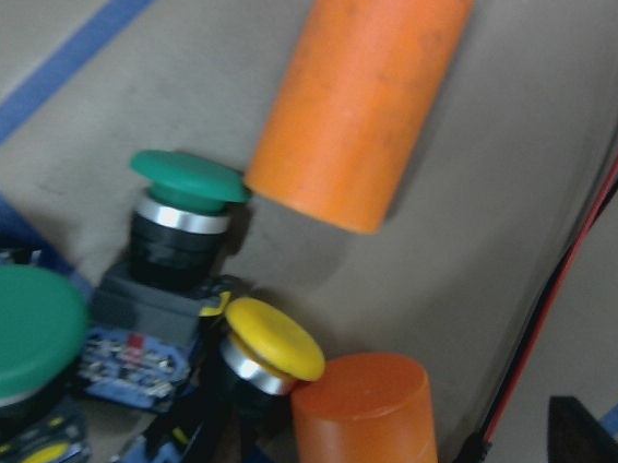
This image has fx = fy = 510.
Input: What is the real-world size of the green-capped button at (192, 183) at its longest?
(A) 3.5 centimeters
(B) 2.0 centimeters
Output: (A) 3.5 centimeters
